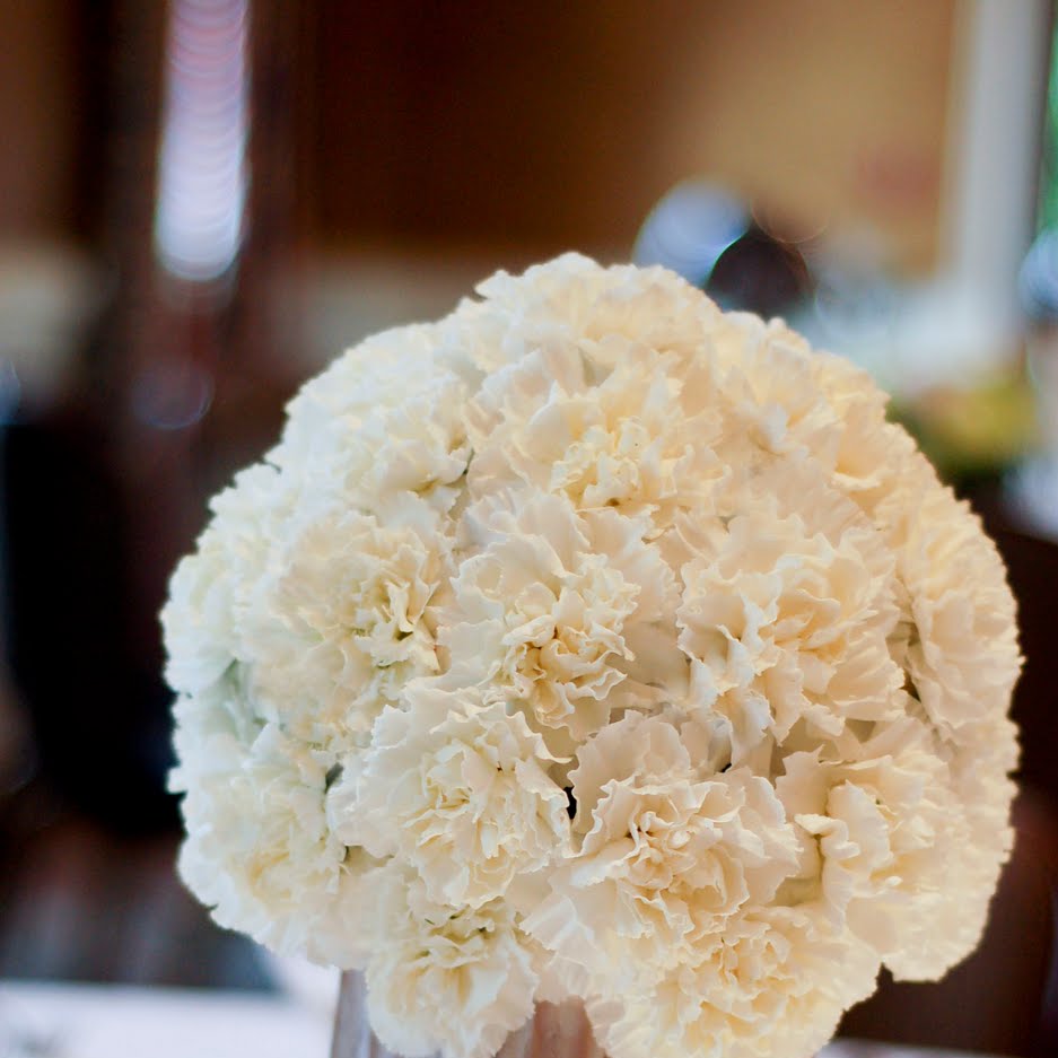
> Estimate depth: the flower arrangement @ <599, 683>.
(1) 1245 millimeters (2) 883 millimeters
(2) 883 millimeters
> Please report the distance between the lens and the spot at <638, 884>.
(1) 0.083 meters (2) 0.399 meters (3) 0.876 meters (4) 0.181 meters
(3) 0.876 meters
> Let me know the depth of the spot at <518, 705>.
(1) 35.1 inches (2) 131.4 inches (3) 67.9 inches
(1) 35.1 inches
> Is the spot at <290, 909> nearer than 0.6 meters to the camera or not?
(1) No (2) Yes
(1) No
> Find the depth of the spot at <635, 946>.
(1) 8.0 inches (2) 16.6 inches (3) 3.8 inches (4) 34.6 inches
(4) 34.6 inches
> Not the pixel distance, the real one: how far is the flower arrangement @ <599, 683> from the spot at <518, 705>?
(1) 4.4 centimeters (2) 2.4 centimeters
(2) 2.4 centimeters
